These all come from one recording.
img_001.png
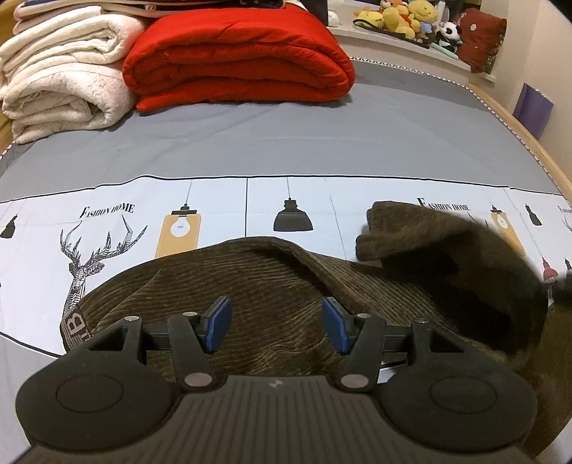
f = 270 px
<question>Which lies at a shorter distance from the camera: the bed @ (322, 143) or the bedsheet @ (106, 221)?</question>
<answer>the bedsheet</answer>
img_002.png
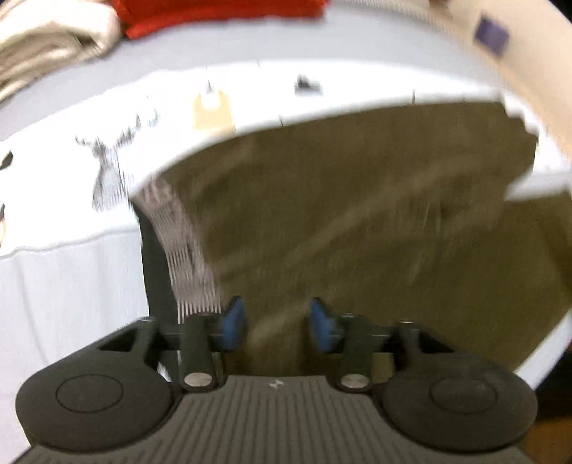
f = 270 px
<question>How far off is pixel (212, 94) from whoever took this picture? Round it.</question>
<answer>about 0.39 meters</answer>
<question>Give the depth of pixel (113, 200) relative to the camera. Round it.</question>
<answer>about 0.29 meters</answer>
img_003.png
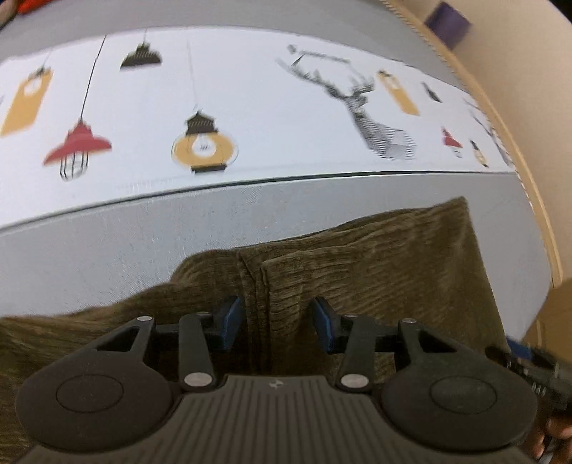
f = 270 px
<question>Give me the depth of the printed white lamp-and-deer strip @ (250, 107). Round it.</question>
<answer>about 0.28 meters</answer>
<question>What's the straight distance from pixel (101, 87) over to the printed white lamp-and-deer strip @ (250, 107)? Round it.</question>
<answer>about 0.19 meters</answer>
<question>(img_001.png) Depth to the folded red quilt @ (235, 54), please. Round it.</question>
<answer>about 0.47 meters</answer>
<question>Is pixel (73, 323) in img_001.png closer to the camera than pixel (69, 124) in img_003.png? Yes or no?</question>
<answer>no</answer>
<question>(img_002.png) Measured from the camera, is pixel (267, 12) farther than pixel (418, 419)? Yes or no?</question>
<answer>yes</answer>
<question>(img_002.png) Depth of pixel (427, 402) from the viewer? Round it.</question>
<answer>about 0.05 meters</answer>
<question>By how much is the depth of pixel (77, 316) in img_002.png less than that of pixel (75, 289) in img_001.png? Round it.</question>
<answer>0.08 meters</answer>
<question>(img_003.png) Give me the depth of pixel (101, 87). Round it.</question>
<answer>about 0.22 meters</answer>
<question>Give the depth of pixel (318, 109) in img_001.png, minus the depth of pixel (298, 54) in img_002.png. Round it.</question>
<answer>0.13 meters</answer>
